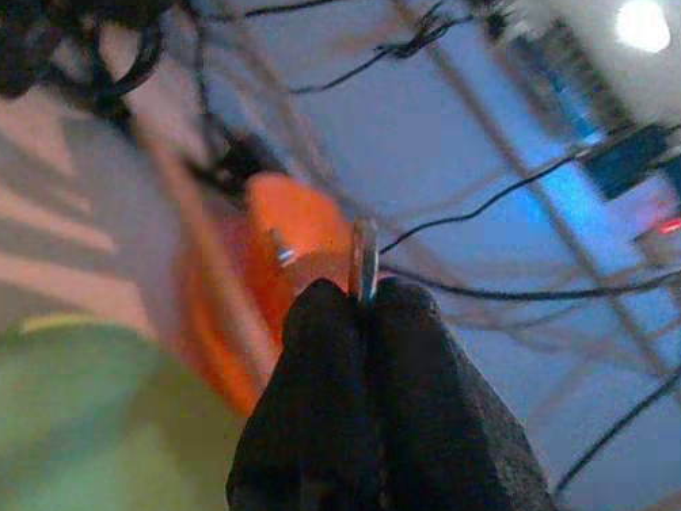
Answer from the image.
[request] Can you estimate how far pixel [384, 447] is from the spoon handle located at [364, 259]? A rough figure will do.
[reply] 3cm
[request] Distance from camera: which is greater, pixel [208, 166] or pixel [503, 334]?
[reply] pixel [503, 334]
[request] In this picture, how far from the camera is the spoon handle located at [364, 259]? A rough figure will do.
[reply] 9cm
